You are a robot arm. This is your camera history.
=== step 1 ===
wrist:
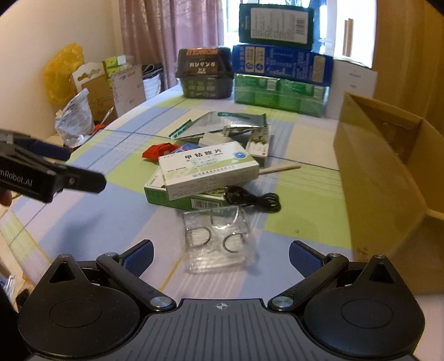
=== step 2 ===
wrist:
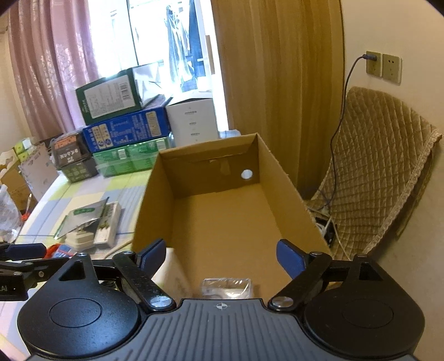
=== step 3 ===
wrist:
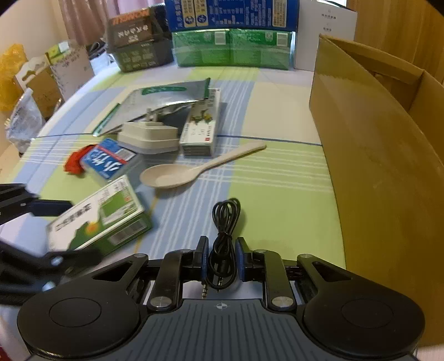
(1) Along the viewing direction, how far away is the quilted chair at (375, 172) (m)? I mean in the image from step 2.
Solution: 0.523 m
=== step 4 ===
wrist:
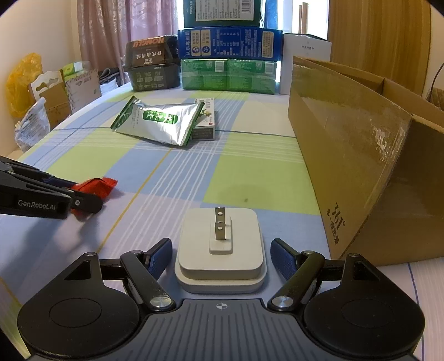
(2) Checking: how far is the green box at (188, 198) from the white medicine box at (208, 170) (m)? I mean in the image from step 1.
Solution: 0.045 m
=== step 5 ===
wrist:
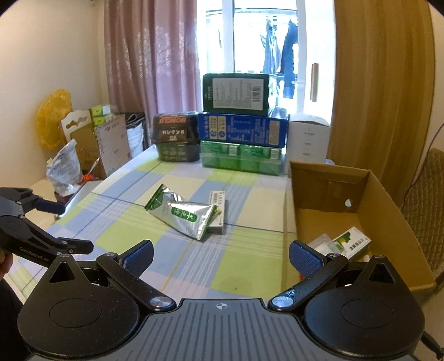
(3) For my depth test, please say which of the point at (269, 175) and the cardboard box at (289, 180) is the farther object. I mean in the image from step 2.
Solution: The point at (269, 175)
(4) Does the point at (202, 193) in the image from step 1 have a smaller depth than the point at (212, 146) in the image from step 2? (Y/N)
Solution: Y
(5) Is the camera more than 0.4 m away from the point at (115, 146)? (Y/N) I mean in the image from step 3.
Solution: N
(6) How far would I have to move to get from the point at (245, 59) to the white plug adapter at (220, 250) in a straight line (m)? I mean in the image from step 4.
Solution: 0.519 m
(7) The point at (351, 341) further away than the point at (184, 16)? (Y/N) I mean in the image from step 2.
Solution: N
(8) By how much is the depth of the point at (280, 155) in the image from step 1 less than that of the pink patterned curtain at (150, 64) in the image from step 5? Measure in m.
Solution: 1.097 m
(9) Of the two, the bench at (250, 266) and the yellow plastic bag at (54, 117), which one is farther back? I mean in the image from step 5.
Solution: The yellow plastic bag
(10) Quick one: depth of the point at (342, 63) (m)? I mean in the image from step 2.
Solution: 0.612 m
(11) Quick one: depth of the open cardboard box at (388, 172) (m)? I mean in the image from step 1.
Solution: 0.155 m
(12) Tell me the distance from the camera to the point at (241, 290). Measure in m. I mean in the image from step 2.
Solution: 0.277 m
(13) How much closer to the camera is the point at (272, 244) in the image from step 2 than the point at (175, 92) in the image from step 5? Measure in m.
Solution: 1.253 m
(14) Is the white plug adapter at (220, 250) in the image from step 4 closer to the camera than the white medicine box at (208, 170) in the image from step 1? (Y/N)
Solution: Y
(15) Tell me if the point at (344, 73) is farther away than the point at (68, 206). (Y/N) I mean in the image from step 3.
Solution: N
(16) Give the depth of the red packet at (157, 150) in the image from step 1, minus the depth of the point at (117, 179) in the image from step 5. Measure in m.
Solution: -0.303 m
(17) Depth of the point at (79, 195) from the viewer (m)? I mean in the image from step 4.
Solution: 0.161 m
